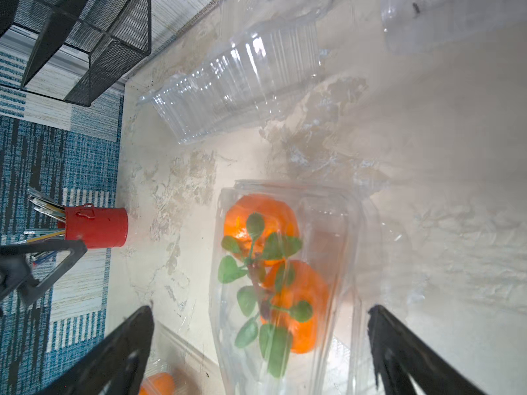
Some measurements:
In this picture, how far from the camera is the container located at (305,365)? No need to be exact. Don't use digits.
twenty-two centimetres

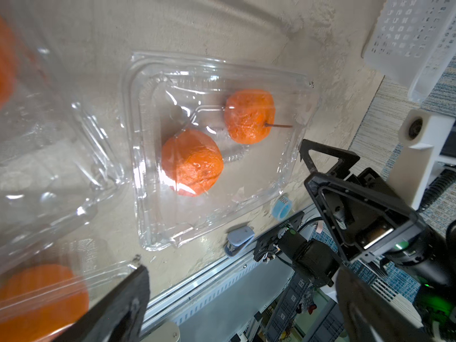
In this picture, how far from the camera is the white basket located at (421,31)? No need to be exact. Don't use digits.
twenty-eight centimetres

